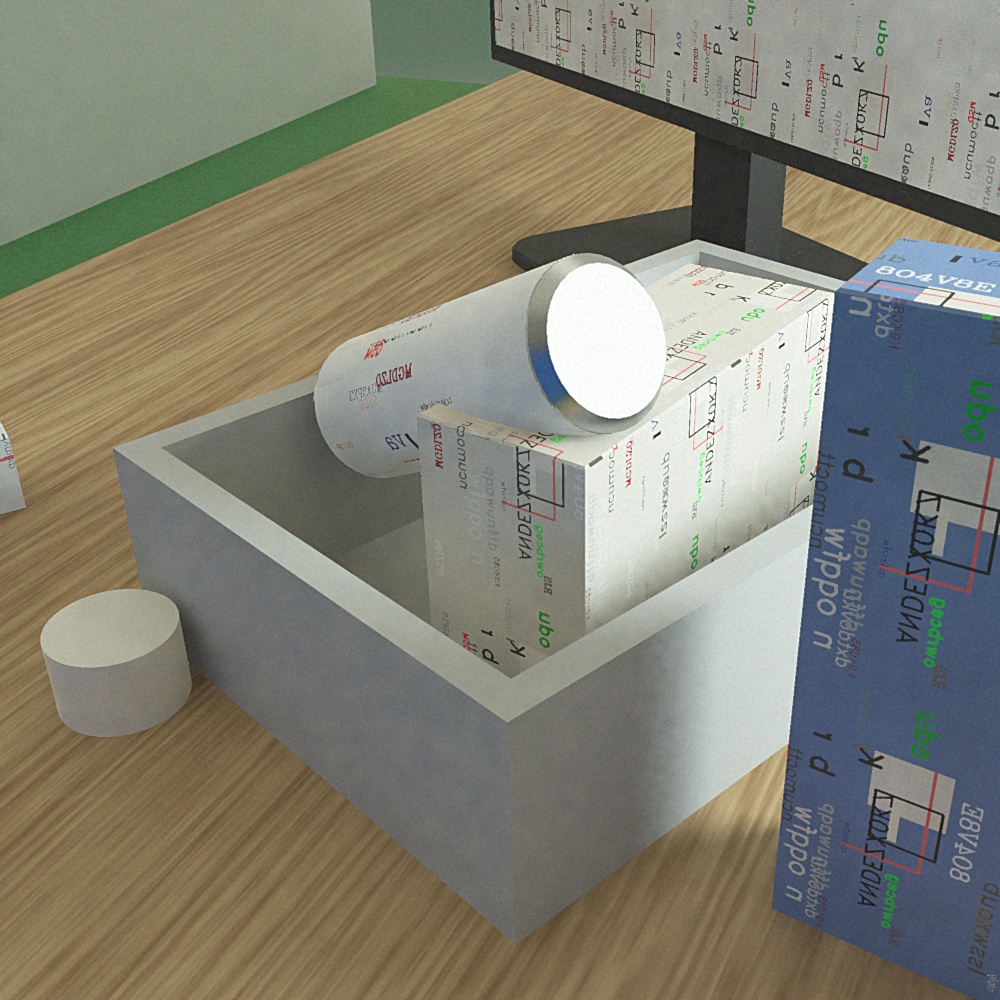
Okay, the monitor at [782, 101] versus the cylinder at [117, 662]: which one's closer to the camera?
the cylinder

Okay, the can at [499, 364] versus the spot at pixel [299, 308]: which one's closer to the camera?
the can at [499, 364]

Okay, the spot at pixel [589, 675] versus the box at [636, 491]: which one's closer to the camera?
the spot at pixel [589, 675]

